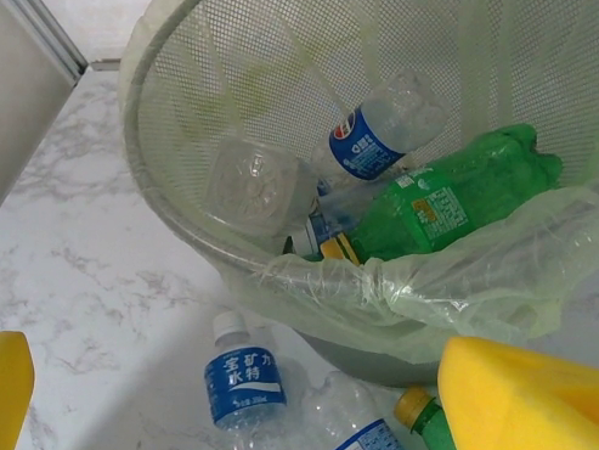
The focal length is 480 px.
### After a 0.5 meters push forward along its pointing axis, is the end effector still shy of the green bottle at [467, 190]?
No

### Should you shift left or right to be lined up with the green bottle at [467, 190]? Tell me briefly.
Going by the photo, right.

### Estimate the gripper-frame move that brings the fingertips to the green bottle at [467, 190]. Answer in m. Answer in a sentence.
Go 0.149 meters to the right, 0.066 meters down and 0.209 meters forward.

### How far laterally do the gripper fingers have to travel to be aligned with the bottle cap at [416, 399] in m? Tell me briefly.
From here, 0.132 meters to the right.

